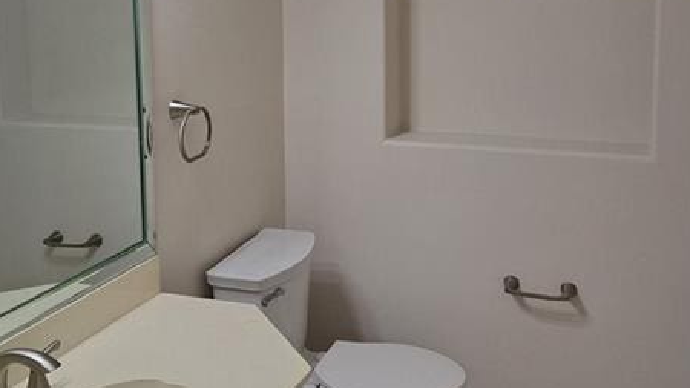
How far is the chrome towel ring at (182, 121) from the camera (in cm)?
214.6
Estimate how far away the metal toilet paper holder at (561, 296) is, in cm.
251.4
